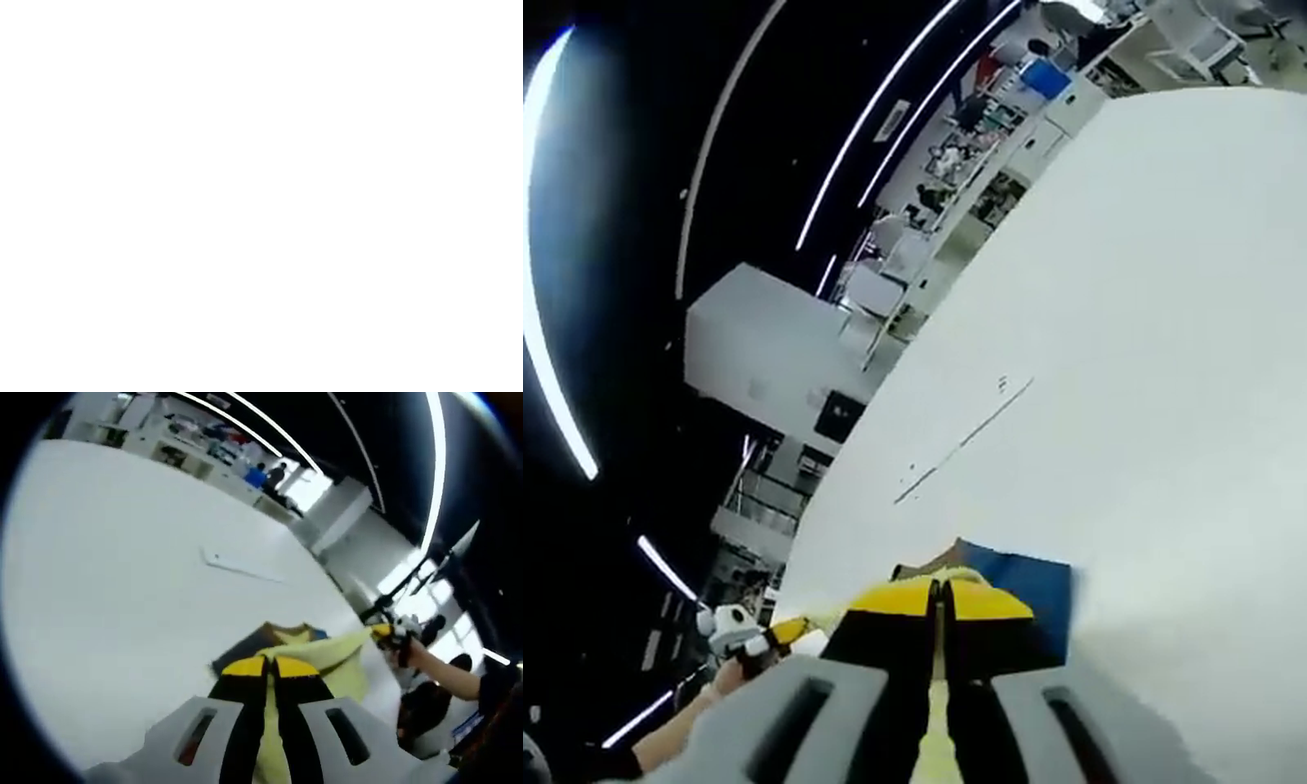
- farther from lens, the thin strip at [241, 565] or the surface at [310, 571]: The surface at [310, 571]
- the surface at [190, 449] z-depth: 1.61 m
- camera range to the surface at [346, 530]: 4.48 m
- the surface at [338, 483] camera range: 4.12 m
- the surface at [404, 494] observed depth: 2.48 m
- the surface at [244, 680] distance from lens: 0.08 m
